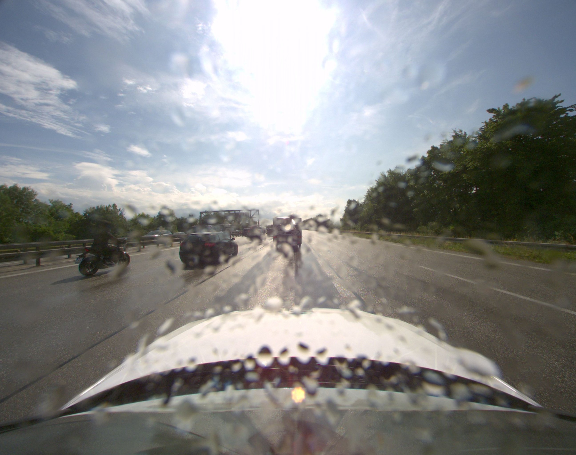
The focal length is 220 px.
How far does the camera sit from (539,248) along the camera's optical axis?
9.29 m

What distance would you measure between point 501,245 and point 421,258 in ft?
16.2

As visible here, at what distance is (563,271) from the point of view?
7018 millimetres

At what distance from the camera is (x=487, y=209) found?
1724cm

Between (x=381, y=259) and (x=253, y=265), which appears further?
(x=381, y=259)

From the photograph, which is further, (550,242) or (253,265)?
(550,242)

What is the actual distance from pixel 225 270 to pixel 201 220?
72500 millimetres

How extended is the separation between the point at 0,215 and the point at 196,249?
35661 millimetres

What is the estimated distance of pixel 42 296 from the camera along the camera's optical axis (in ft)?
16.6

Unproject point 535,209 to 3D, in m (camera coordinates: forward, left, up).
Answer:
(12.59, -14.20, 0.95)

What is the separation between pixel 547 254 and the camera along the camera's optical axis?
884cm

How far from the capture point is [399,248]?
1480 cm

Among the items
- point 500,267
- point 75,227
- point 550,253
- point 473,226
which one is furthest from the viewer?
point 75,227

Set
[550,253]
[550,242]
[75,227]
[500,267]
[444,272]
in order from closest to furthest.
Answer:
1. [444,272]
2. [500,267]
3. [550,253]
4. [550,242]
5. [75,227]

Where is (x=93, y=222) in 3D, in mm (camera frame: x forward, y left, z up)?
(38614, 35596, 601)

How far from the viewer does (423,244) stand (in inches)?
664

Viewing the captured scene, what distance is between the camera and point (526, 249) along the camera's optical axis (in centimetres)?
967

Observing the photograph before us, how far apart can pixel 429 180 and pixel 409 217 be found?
7.55m

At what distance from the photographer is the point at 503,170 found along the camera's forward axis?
13.4 meters

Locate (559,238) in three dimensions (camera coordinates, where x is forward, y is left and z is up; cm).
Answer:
(1044, -1296, -58)

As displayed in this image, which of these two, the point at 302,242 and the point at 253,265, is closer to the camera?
the point at 253,265

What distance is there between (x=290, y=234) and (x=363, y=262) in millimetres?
6940

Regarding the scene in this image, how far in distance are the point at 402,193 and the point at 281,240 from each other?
2235cm
